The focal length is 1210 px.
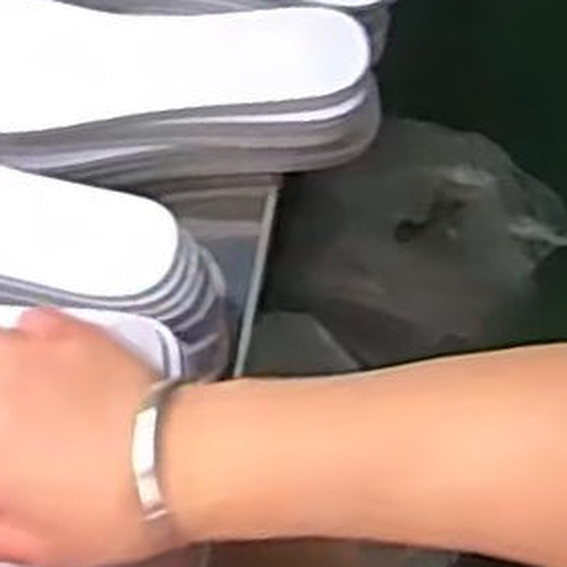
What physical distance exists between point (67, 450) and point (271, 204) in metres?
0.261

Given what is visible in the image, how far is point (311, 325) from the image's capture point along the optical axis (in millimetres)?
1247

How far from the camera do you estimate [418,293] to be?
1.187 meters

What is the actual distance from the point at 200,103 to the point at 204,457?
223 mm

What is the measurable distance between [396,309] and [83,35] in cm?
68.5

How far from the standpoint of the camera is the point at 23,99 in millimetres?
553

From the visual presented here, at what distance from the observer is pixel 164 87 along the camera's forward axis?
0.556 meters

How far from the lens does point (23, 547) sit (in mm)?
395

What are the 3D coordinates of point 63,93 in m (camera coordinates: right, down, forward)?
(-0.103, -0.088, 0.555)

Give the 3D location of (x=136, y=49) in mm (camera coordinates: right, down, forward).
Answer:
(-70, -111, 564)

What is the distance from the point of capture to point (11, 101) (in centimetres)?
55.2

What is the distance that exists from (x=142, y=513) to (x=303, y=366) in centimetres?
86.8

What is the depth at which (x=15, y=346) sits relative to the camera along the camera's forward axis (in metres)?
0.412

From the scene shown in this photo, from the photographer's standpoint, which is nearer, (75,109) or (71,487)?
(71,487)

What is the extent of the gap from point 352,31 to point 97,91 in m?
0.125

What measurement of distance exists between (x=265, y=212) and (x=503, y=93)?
3.359 feet

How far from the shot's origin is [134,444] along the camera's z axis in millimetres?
380

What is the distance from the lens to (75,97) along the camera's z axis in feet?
1.815

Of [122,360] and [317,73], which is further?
[317,73]

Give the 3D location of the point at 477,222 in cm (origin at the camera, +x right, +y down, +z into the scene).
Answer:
(16.9, -5.4, 108.1)

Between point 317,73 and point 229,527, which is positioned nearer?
point 229,527
